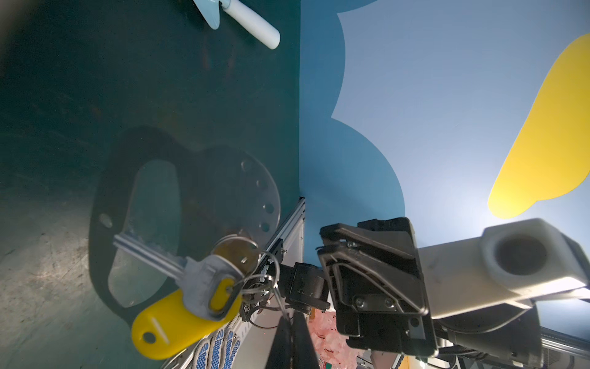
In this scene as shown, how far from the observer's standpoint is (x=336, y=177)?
0.638m

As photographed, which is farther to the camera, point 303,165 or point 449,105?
point 303,165

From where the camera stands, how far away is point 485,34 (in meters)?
0.412

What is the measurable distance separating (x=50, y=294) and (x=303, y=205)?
23.26 inches

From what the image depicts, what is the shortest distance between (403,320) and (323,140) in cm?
52.4

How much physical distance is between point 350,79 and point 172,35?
0.442 m

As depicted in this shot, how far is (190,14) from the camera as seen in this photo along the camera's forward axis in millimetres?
208

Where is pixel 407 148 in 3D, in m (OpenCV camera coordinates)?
(0.306, -0.136, 0.540)

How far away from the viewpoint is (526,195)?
494mm

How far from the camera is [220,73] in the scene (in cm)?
25.8

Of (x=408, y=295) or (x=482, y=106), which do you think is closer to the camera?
(x=408, y=295)

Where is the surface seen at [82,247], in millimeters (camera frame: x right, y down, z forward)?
(-157, 30, 155)

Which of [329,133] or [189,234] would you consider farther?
[329,133]

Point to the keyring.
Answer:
(206,290)

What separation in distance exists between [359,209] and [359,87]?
0.323m

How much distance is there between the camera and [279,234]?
536 mm

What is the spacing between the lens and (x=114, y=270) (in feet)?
0.588

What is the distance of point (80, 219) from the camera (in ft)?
0.500
